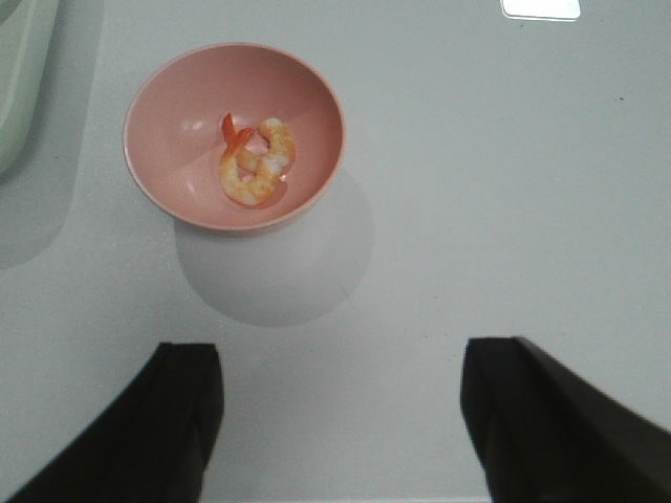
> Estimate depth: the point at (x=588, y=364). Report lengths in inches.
That's 13.4 inches.
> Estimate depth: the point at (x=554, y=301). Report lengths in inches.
That's 14.0 inches.
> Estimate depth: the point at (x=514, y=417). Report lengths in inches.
That's 3.6 inches.
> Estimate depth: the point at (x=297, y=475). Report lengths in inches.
That's 12.0 inches.
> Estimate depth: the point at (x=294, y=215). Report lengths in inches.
That's 11.7 inches.
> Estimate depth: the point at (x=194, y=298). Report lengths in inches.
That's 13.3 inches.
